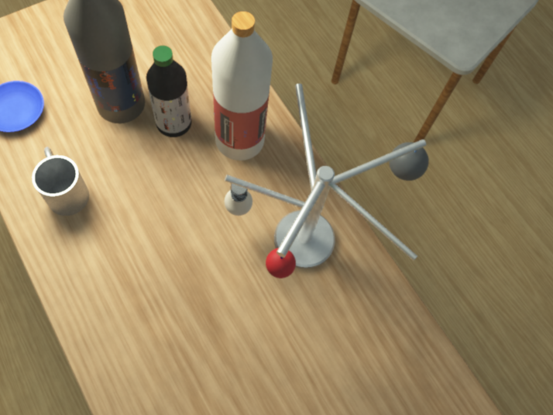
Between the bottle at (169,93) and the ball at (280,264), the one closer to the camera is the ball.
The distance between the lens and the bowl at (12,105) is 104.8 centimetres.
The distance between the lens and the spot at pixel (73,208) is 96.1 centimetres.
